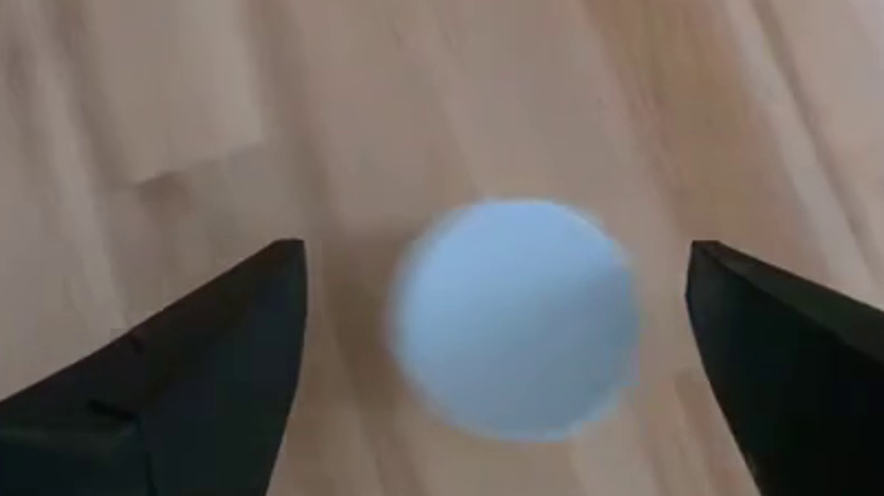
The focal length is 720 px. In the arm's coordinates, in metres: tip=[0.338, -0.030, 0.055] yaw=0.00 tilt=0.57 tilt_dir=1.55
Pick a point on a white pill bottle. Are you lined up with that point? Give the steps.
White pill bottle: pixel (516, 316)
Where the gripper would land: (505, 267)
Error right in the picture ≈ 0.001 m
Error up in the picture ≈ -0.008 m
Picture right, in the arm's axes = (cos(yaw), sin(yaw)) = (cos(0.00), sin(0.00)) = (1.000, 0.000)
Picture up, in the arm's axes = (-sin(yaw), cos(yaw)) = (0.000, 1.000)
Move = error right × picture right + error up × picture up = 0.001 × (1.000, 0.000) + (-0.008) × (0.000, 1.000) = (0.001, -0.008) m
Goal = tip + move = (0.338, -0.030) + (0.001, -0.008) = (0.339, -0.038) m
Length of the move = √(0.001² + (-0.008)²) = 0.008 m
Lined up (within 0.02 m)? 0.008 < 0.02, so yes
